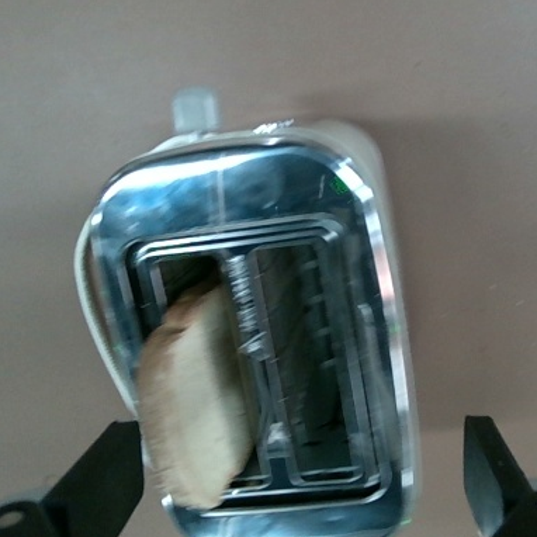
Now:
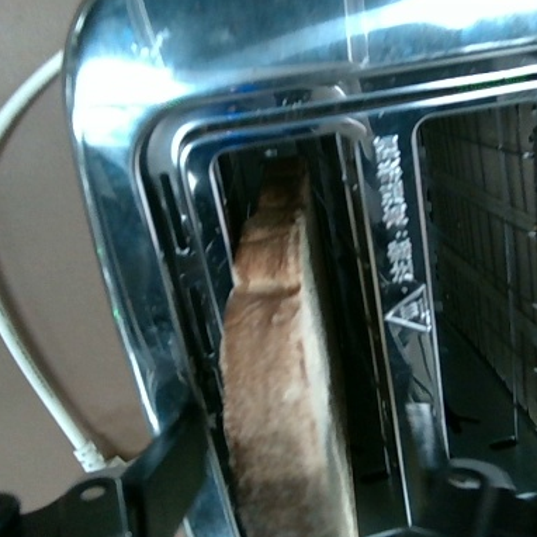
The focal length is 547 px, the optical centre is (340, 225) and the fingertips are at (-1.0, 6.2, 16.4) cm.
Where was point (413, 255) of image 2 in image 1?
[257, 316]
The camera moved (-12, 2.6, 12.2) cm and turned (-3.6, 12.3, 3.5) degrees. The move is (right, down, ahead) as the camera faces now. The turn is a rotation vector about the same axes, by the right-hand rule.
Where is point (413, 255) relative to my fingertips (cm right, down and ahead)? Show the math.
In image 1: (257, 316)
Lens distortion: small
Corrected for the turn = (257, 316) rotated by (3.6, -12.3, -3.5) degrees = (137, 294)
Shift in x = 137 - 413 = -276 px
Pixels from centre = 137 - 340 = -203 px
Depth = (focal length · move right - pixels from centre · move ahead) / shift = (547 · (-12) - (-203) · 12.2) / (-276) = (-6564 - (-2476.6)) / (-276) = -4087.4 / (-276) = 14.8 cm
Right of the camera = (x - centre x) · depth / focal length = (413 - 340) · 14.8 / 547 = 2.0 cm
Down from the camera = (y - centre y) · depth / focal length = (255 - 225) · 14.8 / 547 = 0.8 cm
Offset = (right, down, depth) - fingertips = (2.0, 0.8, 14.8) - (-1.0, 6.2, 16.4) = (3.0, -5.4, -1.6) cm
Between the fingers? no
